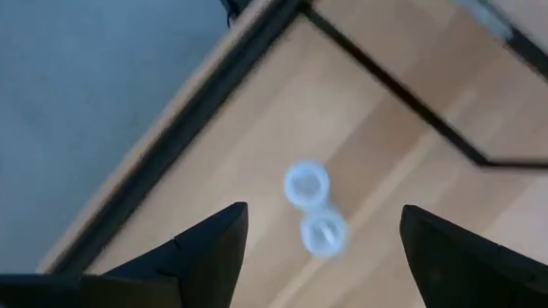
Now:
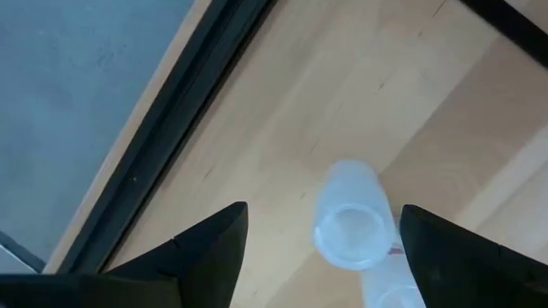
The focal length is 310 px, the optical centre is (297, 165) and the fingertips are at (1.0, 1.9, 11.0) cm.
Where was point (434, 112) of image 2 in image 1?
[350, 134]
